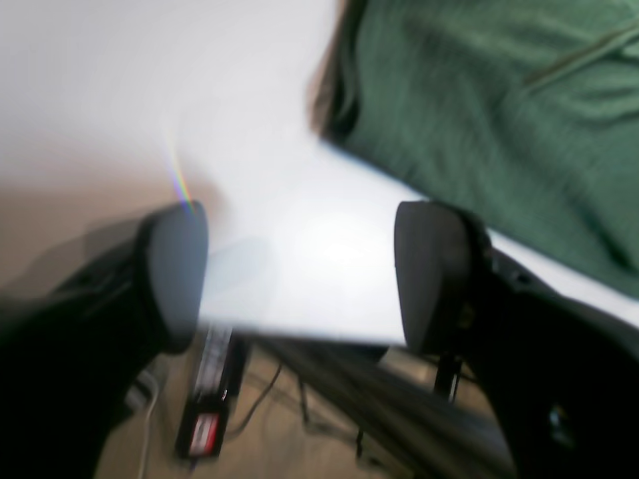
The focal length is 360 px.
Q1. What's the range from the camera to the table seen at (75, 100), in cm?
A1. 11 cm

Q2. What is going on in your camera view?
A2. Your two dark gripper fingers are over a white surface with a piece of dark green fabric lying on it, and cables and a dark device can be seen below the surface's edge.

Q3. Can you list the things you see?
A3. I see a green cloth, a white tabletop, two dark gripper fingers, some cables and a dark device with a red patch.

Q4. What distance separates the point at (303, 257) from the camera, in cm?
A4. 16 cm

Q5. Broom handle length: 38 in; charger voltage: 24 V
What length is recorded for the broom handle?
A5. The broom handle's recorded length is 38 in.

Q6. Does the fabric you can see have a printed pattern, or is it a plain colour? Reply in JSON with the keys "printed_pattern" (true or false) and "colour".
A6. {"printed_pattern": false, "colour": "dark green"}

